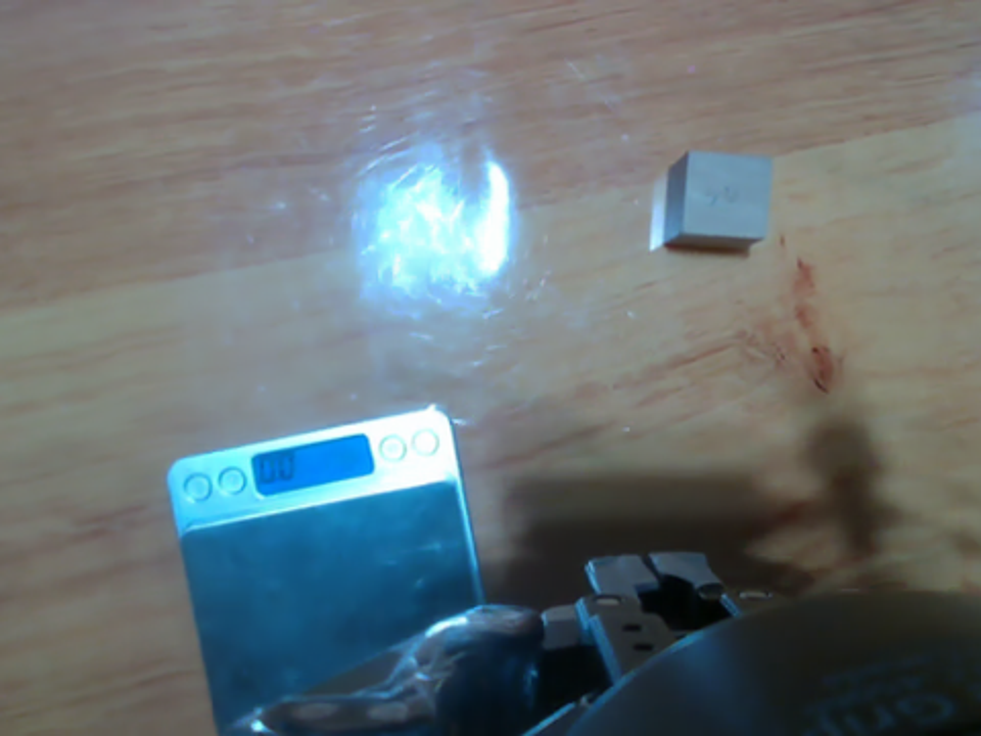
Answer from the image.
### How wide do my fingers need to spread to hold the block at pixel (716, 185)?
3cm

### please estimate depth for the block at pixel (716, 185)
32cm

